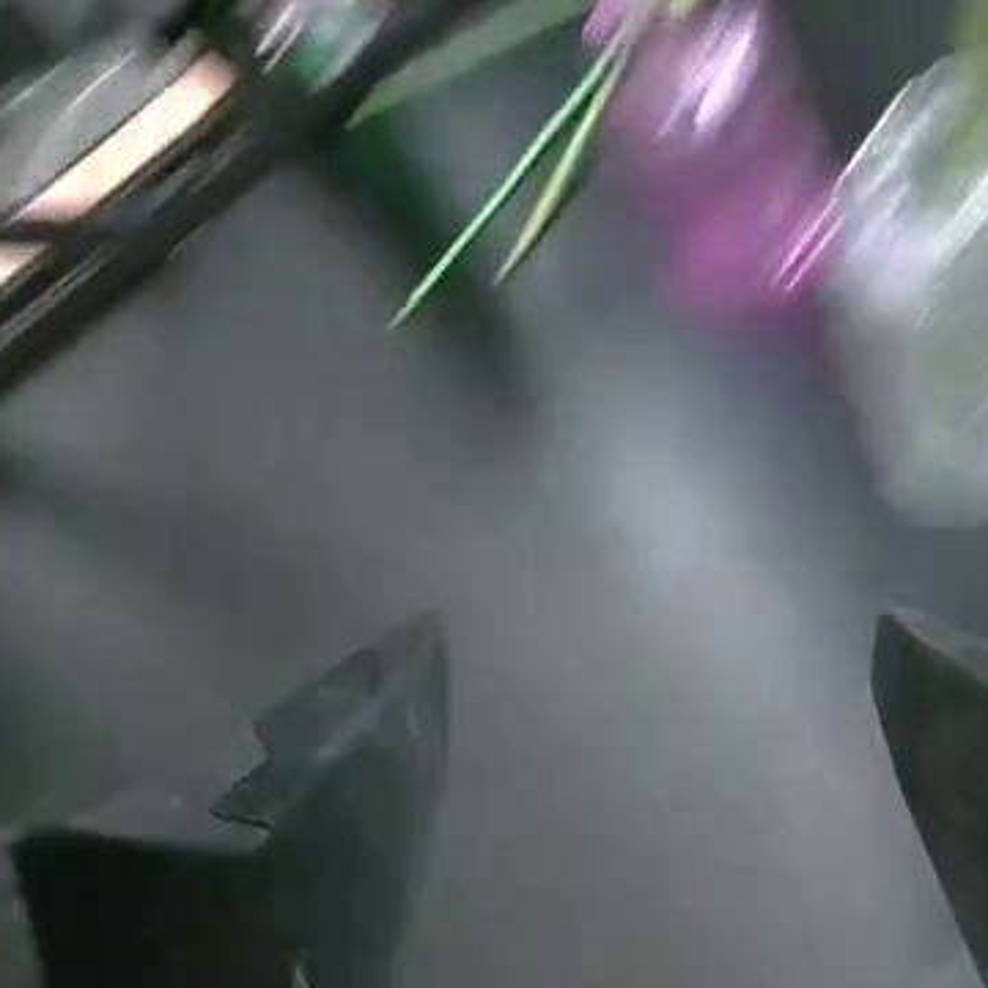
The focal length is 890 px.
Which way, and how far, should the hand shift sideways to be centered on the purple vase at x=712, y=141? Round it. right by 0.03 meters
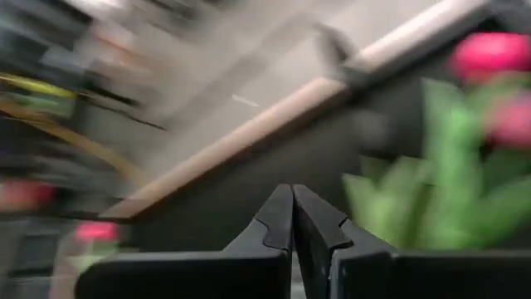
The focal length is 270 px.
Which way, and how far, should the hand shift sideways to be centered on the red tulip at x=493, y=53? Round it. right by 0.18 meters
